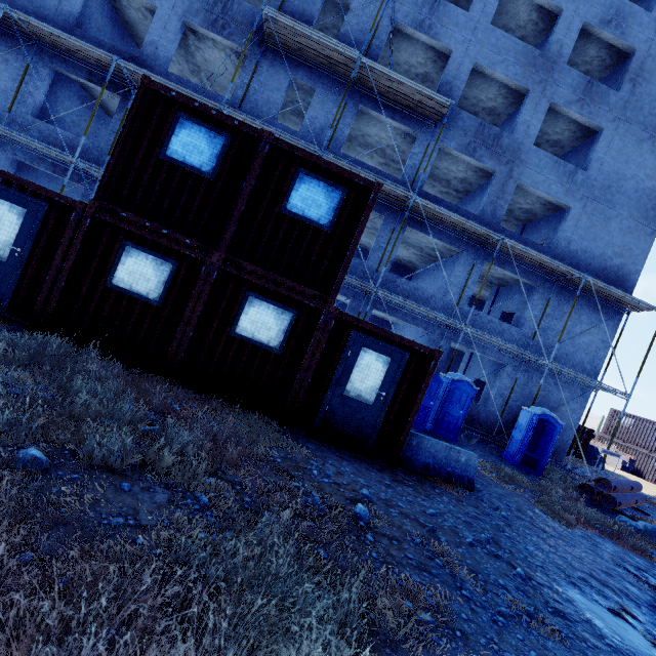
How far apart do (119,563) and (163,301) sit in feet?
15.7

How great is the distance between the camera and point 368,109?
568 inches

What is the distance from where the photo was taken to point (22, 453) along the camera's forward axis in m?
2.94

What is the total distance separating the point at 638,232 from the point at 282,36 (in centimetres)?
1835

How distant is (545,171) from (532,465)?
513 inches

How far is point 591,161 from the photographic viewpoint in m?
15.4

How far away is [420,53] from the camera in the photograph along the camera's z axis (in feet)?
52.4

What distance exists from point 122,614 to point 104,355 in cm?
527

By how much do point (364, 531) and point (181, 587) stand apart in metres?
2.46

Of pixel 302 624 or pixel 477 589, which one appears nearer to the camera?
pixel 302 624

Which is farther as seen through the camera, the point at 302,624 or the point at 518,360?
the point at 518,360

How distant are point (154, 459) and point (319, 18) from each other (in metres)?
21.1

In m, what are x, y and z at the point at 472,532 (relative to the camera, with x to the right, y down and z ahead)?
(2.33, 3.31, 5.31)

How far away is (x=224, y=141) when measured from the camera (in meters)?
6.30

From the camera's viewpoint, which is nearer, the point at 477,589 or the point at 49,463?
the point at 49,463

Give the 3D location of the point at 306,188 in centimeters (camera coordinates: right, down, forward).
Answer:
(-41, -275, 645)

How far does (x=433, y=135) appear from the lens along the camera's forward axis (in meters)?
14.5

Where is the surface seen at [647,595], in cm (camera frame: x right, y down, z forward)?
(559, 467, 574)

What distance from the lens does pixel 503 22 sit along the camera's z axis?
17.0 metres

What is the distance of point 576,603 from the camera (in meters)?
4.46

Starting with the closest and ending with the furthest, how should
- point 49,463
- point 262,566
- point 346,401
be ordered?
point 262,566, point 49,463, point 346,401

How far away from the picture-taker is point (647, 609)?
524 centimetres

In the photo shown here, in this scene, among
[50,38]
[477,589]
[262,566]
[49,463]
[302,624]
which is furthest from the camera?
[50,38]
